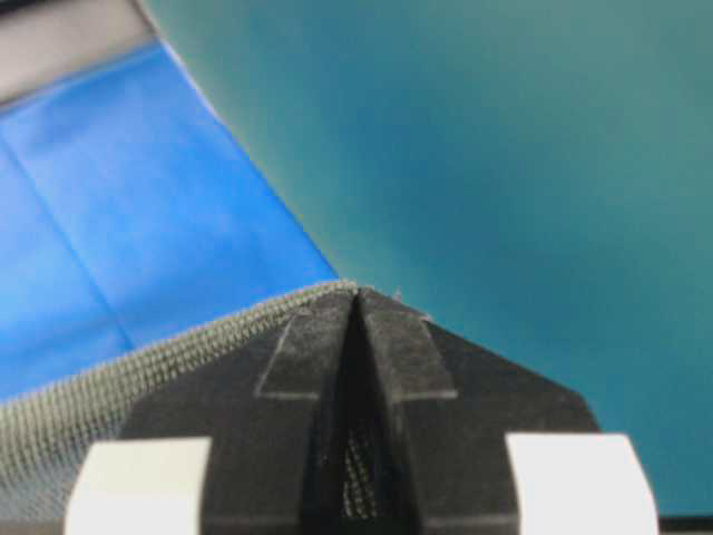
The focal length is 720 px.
distance from camera to point (202,303) = 20.3 inches
distance from camera to point (18,308) = 20.1 inches
point (37,165) z-depth = 23.2 inches
